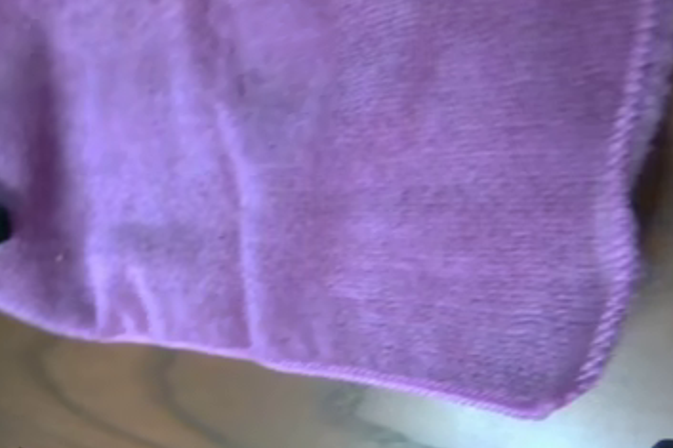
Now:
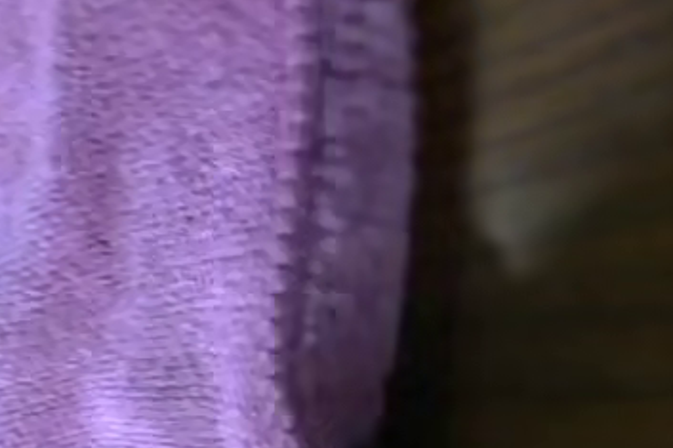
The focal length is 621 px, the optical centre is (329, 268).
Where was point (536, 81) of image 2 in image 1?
out of view
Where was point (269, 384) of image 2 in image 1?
[516, 196]
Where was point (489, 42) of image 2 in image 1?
out of view
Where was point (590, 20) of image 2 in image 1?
out of view
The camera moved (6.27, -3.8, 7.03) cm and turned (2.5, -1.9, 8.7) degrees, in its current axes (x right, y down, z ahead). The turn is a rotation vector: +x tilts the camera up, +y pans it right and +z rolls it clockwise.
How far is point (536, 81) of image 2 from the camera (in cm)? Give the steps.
Match in image 1: out of view, so can't triangulate
Depth by eye ≈ 7.0 cm
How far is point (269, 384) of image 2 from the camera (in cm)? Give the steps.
Match in image 1: (516, 196)
Lens distortion: small
Without the rotation = (516, 196) rotated by (-2.5, 1.9, -8.7) degrees = (526, 194)
Shift in x = 526 - 269 = 257 px
Pixels from centre = 526 - 329 = 197 px
Depth = (focal length × move right - pixels from centre × move ahead) / shift = (621 × 6.27 - 197 × 7.03) / 257 = (3893.67 - 1384.91) / 257 = 2508.76 / 257 = 9.8 cm
